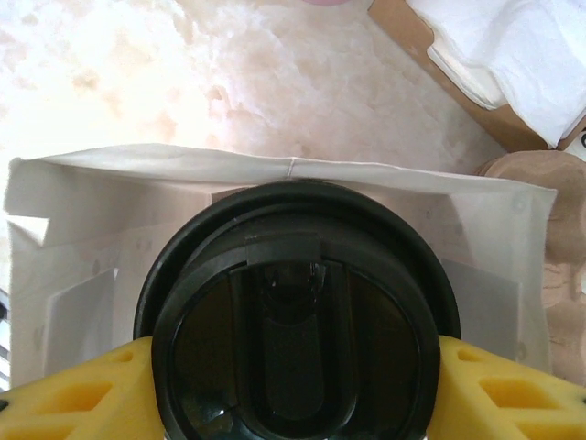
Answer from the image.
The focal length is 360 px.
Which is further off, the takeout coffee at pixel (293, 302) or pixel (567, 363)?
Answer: That would be pixel (567, 363).
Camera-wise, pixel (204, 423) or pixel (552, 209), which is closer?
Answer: That would be pixel (204, 423).
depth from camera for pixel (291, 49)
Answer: 33.3 centimeters from the camera.
